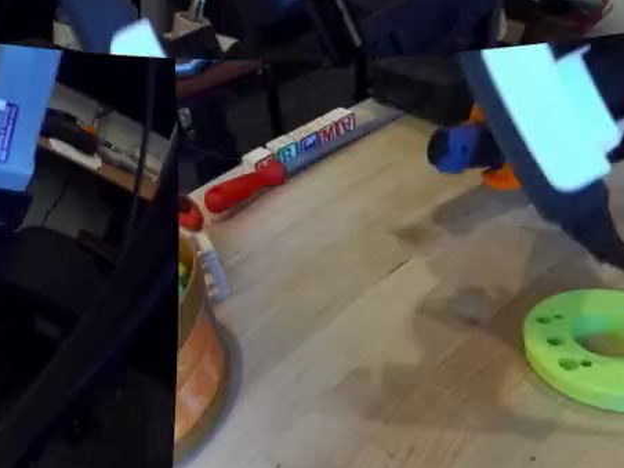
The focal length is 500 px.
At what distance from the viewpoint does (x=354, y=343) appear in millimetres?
391

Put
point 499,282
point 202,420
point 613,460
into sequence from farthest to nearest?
point 499,282 > point 613,460 > point 202,420

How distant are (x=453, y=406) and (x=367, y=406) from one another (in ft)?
0.206

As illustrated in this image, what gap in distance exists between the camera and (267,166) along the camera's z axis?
0.562 metres

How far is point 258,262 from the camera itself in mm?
447

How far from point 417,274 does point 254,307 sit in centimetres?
16.5

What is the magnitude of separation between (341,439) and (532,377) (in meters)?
0.170

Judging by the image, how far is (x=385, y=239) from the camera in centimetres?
51.7

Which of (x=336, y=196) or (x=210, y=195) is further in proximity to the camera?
(x=336, y=196)

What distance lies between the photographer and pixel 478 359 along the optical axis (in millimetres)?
402

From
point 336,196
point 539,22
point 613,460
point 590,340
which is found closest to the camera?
point 613,460

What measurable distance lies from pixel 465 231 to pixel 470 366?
0.200 m

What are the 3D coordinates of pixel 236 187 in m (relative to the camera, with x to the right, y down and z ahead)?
(-0.080, -0.050, 0.525)

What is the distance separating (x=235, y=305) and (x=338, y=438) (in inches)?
5.19

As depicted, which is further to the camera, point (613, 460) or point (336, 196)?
point (336, 196)

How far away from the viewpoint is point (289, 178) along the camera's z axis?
586 mm

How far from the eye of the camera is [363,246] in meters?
0.499

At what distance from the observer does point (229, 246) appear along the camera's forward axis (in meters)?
0.458

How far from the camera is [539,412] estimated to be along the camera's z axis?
1.218ft

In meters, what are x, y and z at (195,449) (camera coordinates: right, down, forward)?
(-0.070, 0.128, 0.293)

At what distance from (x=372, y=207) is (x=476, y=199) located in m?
0.145

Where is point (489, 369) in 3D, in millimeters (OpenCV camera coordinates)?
(134, 103, 396)

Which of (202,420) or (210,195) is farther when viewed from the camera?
(210,195)
